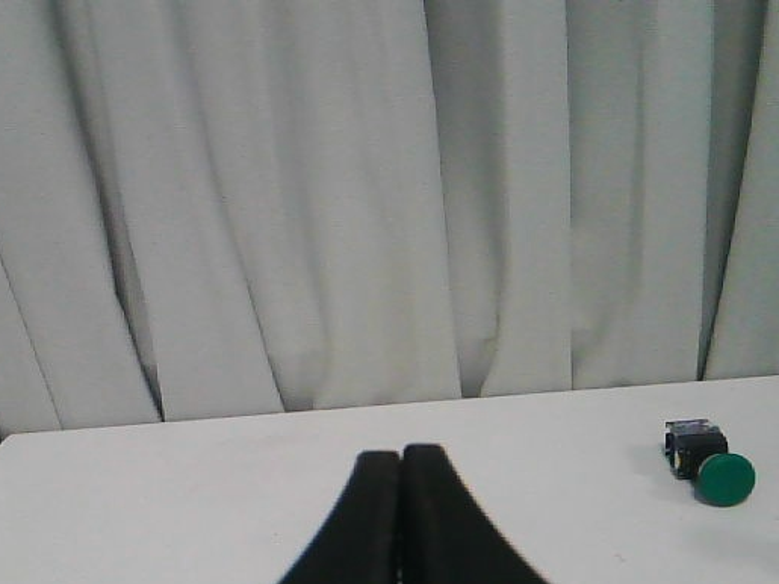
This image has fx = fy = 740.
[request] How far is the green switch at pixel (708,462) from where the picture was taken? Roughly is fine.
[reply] From the viewpoint of this photo, the green switch at pixel (708,462) is 50cm away.
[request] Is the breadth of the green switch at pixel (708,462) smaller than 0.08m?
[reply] Yes
